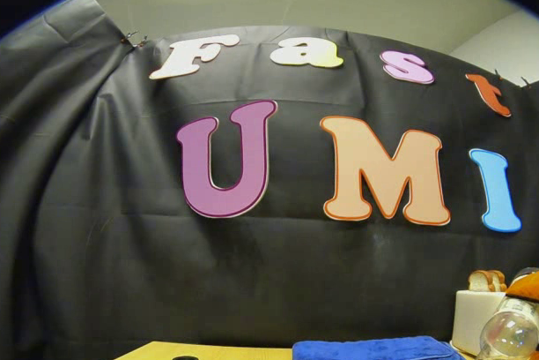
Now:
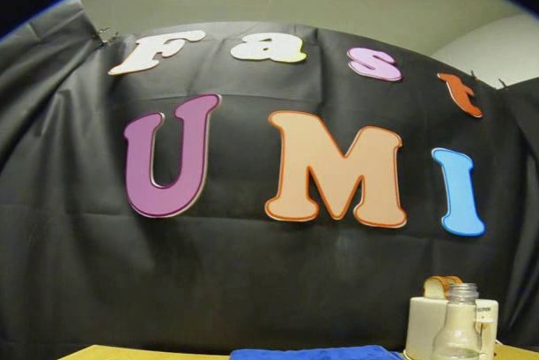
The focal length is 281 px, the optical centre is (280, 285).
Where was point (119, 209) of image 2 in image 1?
[177, 210]
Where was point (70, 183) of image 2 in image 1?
[126, 184]
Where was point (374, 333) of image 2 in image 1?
[425, 324]
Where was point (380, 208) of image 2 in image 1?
[426, 207]
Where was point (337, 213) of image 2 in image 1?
[389, 213]
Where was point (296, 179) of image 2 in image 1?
[350, 181]
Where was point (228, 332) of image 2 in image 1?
[289, 325]
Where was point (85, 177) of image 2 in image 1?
[141, 179]
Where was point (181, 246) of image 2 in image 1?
[243, 245]
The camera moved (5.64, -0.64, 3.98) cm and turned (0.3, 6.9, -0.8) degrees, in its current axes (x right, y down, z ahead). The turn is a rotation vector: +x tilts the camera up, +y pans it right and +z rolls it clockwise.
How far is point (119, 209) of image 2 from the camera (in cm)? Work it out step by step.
Match in image 1: (177, 210)
Lens distortion: too large to triangulate
Depth by eye: about 55.9 cm
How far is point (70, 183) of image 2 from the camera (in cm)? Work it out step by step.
Match in image 1: (126, 184)
Lens distortion: too large to triangulate
Depth by eye: about 49.2 cm
